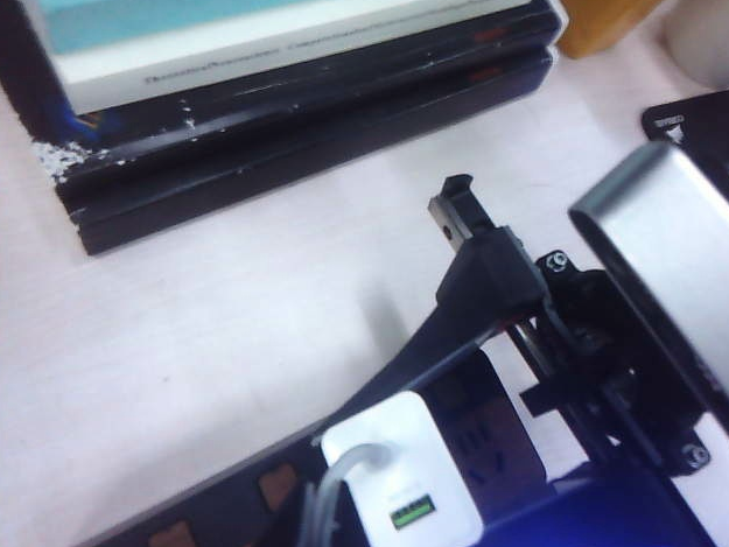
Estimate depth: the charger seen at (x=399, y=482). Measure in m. approximately 0.147 m
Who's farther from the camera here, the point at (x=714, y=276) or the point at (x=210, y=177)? the point at (x=210, y=177)
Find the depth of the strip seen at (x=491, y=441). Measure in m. approximately 0.238 m
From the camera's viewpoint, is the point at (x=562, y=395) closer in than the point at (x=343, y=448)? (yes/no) no
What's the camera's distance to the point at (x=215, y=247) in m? approximately 0.258 m
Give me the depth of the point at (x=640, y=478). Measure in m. approximately 0.170 m
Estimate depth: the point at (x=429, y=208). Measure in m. approximately 0.224 m
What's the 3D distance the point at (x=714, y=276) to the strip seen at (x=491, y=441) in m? approximately 0.147 m
